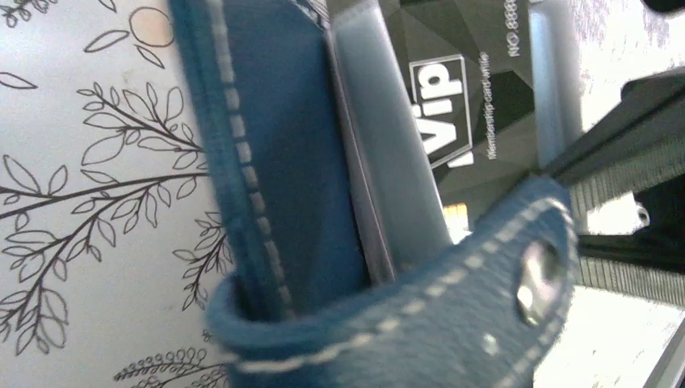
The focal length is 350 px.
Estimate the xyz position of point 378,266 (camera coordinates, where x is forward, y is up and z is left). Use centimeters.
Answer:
(10.0, -2.1, -1.0)

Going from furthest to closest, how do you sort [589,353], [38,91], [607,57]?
[607,57] > [589,353] > [38,91]

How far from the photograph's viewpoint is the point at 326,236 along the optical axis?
94mm

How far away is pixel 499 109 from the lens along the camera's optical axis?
0.10m

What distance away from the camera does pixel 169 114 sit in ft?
0.26

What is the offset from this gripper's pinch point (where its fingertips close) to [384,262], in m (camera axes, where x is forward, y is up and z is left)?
(0.005, 0.015, -0.010)

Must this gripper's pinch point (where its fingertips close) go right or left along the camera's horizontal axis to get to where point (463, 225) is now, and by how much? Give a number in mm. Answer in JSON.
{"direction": "right", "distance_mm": 34}

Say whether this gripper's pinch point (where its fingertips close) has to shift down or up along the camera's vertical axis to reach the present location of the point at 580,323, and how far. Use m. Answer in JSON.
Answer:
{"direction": "down", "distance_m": 0.042}

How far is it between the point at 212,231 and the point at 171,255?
0.01m

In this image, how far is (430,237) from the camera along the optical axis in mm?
100

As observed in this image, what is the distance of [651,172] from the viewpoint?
8.6 cm

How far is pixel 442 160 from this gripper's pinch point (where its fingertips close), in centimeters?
5.2

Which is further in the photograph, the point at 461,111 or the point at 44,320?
the point at 461,111

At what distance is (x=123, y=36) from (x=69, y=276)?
0.05 m

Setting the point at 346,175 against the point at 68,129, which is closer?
the point at 68,129

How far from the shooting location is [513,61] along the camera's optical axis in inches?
3.84

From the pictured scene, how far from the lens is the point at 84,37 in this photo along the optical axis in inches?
2.77

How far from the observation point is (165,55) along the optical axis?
3.10 inches

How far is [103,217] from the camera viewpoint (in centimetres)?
7.2

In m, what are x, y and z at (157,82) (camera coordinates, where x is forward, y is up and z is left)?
(0.078, 0.025, 0.042)

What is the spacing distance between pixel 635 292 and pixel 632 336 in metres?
0.22

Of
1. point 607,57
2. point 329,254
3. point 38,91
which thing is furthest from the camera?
point 607,57

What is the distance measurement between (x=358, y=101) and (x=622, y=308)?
264 millimetres

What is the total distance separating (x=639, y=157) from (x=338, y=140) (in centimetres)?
7.7

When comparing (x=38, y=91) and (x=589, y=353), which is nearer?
(x=38, y=91)

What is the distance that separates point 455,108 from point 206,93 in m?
0.07

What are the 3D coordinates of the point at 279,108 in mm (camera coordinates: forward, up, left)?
(87, 21, 16)
